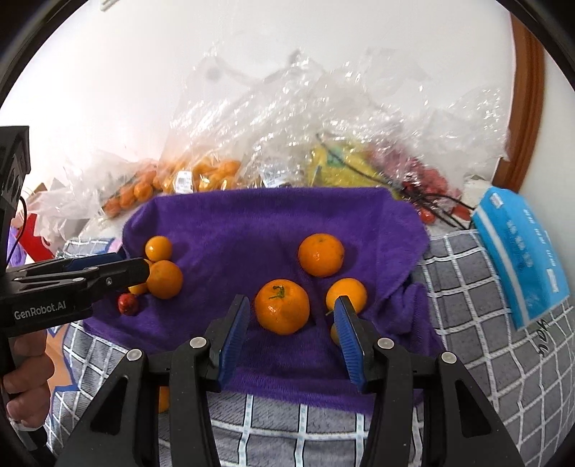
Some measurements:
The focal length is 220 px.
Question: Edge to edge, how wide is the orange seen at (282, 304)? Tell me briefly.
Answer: Somewhere near 0.043 meters.

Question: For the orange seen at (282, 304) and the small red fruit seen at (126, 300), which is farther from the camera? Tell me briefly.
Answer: My answer is the small red fruit.

